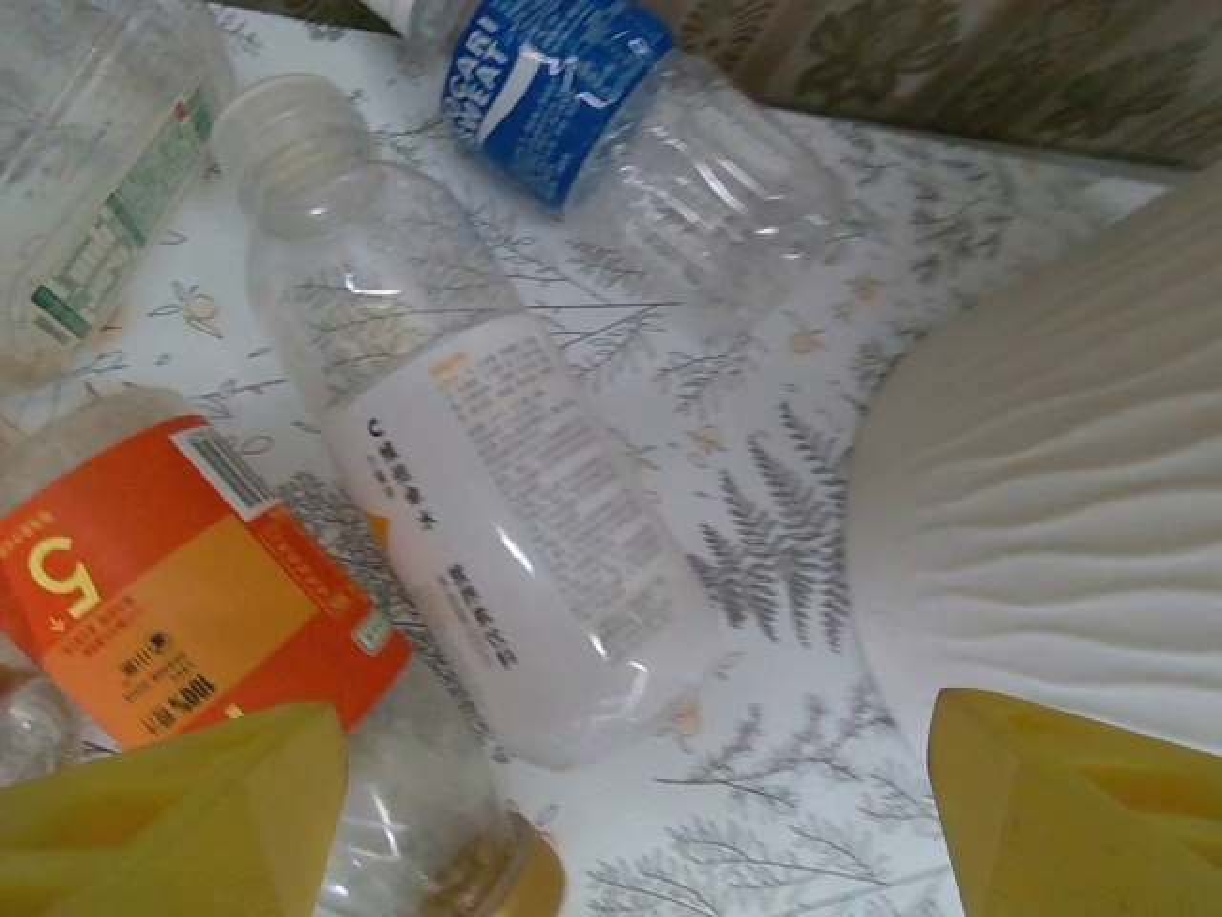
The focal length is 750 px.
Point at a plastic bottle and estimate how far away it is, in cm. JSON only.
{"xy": [554, 587], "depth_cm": 16.7}
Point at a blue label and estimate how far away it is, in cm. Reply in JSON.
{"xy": [545, 71], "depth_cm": 20.5}
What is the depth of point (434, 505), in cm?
16.9
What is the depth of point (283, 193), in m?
0.190
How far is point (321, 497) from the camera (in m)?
0.217
